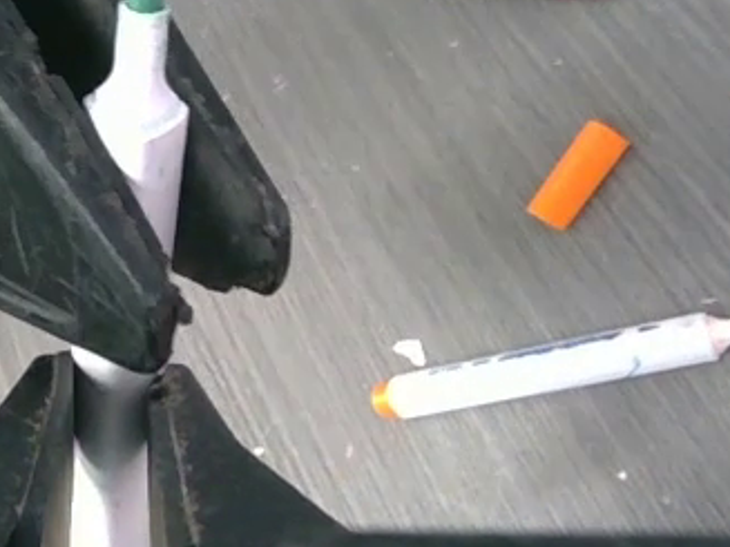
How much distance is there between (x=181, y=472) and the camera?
0.315ft

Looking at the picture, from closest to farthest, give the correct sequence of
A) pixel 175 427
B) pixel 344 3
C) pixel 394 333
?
pixel 175 427, pixel 394 333, pixel 344 3

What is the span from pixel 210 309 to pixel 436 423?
0.295ft

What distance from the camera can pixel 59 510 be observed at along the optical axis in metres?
0.104

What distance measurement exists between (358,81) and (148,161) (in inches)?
8.79

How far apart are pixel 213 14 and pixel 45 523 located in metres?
0.298

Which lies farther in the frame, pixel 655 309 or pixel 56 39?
pixel 655 309

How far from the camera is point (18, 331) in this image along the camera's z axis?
0.382 meters

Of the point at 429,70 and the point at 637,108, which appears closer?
the point at 637,108

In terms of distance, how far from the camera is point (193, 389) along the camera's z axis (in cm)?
12.8

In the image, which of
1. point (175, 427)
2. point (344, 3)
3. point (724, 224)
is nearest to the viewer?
point (175, 427)

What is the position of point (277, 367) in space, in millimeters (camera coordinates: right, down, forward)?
(-30, 32, 329)

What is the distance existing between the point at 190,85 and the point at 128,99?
11 millimetres

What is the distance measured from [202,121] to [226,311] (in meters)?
0.225

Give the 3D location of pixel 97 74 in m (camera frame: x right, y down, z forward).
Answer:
(-0.036, -0.027, 0.125)

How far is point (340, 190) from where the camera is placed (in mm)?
328

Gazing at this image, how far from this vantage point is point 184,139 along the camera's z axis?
11.7 cm

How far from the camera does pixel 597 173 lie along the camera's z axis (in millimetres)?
288

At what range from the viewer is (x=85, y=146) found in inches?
4.29

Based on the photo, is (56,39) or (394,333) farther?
(394,333)

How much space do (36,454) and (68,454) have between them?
0.022 metres

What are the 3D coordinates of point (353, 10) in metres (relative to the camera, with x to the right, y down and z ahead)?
(-0.005, -0.089, 0.334)

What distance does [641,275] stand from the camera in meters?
0.286
